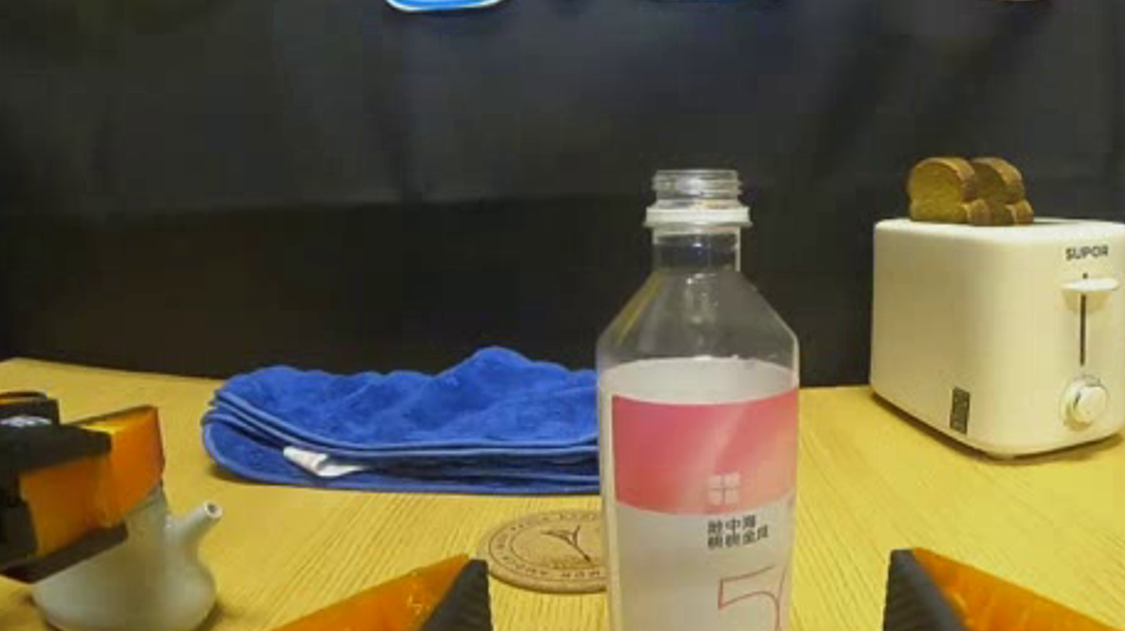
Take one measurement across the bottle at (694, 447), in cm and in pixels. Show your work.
Actual size ≈ 5.2 cm
Edge pixels: (600, 447), (795, 447)
Size in the image = 795 - 600 = 195 px
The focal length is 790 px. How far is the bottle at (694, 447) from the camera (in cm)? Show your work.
Depth = focal length · actual size / size in the image = 790 · 5.2 / 195 = 21.1 cm
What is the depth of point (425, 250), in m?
0.621
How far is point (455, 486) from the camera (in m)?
0.422
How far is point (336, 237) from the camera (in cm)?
61.7
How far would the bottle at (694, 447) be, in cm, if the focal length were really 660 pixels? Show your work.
Depth = focal length · actual size / size in the image = 660 · 5.2 / 195 = 17.6 cm
